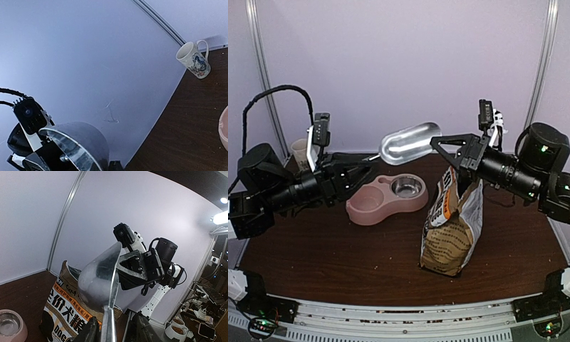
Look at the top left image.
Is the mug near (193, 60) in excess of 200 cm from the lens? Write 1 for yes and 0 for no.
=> 0
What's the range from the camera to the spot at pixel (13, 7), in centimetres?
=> Approximately 64.9 cm.
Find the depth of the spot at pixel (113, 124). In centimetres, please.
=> 79.6 cm from the camera.
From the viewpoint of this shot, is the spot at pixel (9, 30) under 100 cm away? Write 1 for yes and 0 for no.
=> 1
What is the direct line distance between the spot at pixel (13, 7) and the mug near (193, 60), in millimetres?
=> Approximately 762 mm.
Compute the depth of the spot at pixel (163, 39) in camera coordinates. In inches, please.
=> Depth: 35.2 in.
